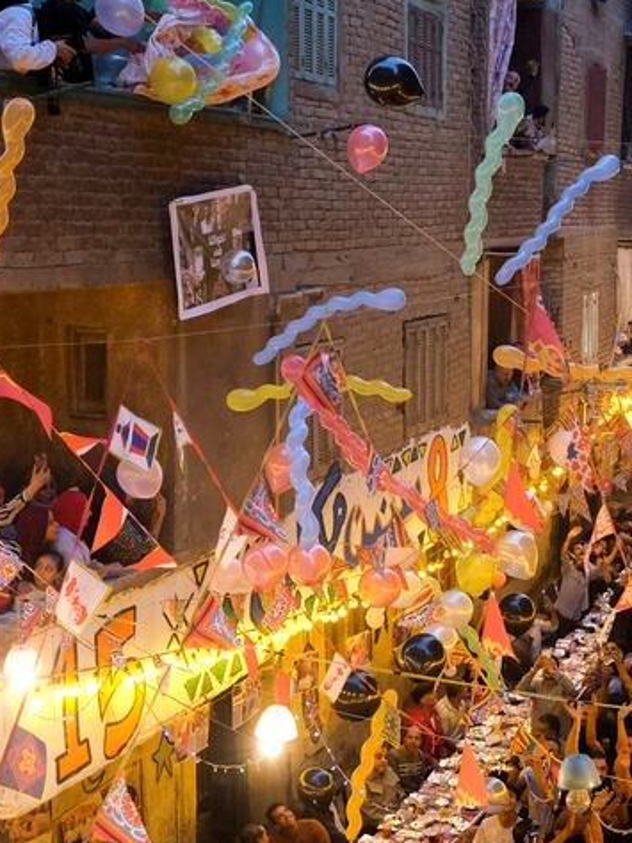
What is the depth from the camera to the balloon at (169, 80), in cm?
698.8
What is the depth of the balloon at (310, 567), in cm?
829.7
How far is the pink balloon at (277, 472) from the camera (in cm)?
870.3
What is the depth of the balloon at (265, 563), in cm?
797.7
